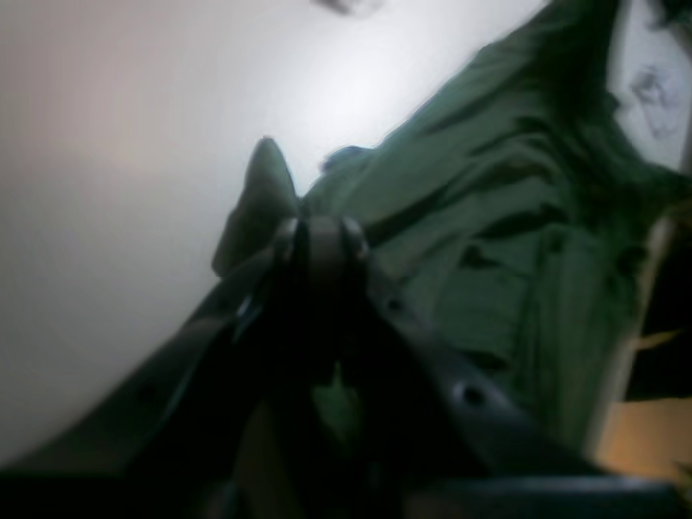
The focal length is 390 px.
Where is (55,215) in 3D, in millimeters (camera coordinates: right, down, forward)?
(-153, -23, 195)

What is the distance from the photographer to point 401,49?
0.388m

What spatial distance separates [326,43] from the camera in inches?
13.31

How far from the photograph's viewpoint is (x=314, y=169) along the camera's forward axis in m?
0.287

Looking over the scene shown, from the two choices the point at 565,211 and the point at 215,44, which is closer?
the point at 215,44

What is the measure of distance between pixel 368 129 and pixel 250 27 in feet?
0.401

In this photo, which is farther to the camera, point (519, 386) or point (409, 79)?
point (409, 79)

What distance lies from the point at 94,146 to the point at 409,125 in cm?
24.0

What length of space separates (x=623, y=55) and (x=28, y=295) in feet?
2.855

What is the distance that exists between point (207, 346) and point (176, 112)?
0.749 ft

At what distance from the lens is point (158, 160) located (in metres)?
0.232

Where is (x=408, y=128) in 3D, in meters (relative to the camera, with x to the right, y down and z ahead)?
(0.052, -0.112, 0.340)

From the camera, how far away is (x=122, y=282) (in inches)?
7.89

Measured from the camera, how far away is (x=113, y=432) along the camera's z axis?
52 mm

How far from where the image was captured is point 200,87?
0.263 metres

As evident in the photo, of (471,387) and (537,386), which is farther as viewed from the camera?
(537,386)

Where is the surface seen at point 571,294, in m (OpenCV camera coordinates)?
(0.197, 0.031, 0.359)

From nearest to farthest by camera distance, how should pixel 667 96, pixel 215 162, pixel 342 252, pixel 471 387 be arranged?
1. pixel 471 387
2. pixel 342 252
3. pixel 215 162
4. pixel 667 96

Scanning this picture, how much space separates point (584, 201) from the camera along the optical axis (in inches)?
16.39

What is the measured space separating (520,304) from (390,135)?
0.176m

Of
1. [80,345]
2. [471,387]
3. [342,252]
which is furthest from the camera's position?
[80,345]

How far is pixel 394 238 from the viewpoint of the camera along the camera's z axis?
10.85 inches

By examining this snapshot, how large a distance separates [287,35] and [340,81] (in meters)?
0.057
